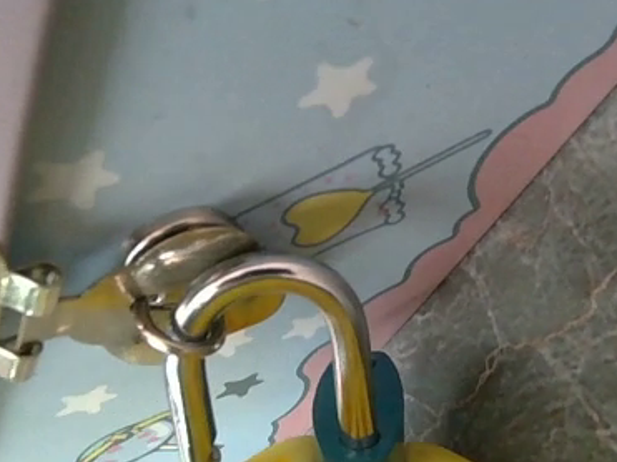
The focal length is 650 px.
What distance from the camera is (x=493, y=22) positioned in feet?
0.197

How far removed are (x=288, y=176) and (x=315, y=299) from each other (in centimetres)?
1.3

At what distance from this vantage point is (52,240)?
0.215ft

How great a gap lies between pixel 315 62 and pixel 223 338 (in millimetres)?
31

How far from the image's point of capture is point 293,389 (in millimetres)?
109

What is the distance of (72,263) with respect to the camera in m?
0.069

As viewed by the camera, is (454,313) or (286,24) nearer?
(286,24)

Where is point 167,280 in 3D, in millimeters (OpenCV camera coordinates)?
(-14, 5, 69)

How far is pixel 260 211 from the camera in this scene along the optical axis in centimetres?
7.2

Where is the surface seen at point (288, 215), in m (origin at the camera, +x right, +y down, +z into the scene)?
(-0.002, -0.002, 0.073)

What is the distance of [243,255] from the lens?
69mm

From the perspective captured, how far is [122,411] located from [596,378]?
2.54 inches

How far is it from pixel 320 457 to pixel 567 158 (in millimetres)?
47

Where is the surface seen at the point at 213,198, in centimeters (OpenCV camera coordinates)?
(-1.0, -0.3, 6.8)

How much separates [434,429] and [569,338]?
0.095 ft

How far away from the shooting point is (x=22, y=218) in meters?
0.063

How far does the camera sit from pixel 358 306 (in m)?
0.072

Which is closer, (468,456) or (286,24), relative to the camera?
(286,24)

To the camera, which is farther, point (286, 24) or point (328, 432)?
point (328, 432)

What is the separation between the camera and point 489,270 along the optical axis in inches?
3.43
